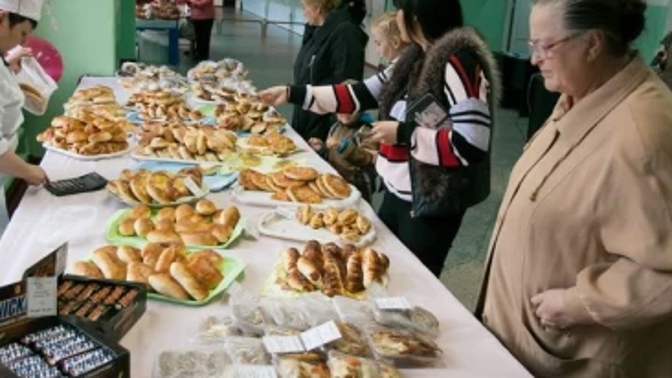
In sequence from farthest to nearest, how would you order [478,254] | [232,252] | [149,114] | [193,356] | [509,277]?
1. [478,254]
2. [149,114]
3. [232,252]
4. [509,277]
5. [193,356]

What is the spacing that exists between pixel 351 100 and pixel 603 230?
5.68 ft

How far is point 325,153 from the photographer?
11.2 ft

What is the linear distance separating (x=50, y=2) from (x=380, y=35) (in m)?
3.10

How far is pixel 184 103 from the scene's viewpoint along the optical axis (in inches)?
153

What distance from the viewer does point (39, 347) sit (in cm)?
117

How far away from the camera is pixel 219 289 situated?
1579 millimetres

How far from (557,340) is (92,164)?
1.87 metres

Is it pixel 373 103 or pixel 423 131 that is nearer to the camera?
pixel 423 131

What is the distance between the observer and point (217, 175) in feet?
8.34

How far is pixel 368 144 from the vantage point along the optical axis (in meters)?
2.90

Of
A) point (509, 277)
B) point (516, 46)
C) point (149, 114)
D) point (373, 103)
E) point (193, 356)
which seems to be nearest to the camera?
point (193, 356)

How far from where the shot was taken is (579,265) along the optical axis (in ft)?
4.51

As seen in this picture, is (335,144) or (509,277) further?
(335,144)

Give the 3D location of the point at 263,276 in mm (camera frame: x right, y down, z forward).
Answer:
(-179, 216, 1739)

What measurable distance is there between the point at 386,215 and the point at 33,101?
1607 millimetres

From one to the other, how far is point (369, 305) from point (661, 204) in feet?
1.97

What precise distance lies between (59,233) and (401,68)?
1202 mm

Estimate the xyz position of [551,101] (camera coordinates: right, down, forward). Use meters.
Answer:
(2.00, -0.81, 6.62)

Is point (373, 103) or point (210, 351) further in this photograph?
point (373, 103)

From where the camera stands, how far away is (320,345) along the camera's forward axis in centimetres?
127

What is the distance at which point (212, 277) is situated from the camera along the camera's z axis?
1611mm

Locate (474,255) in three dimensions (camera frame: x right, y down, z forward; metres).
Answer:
(0.81, 0.39, 4.15)
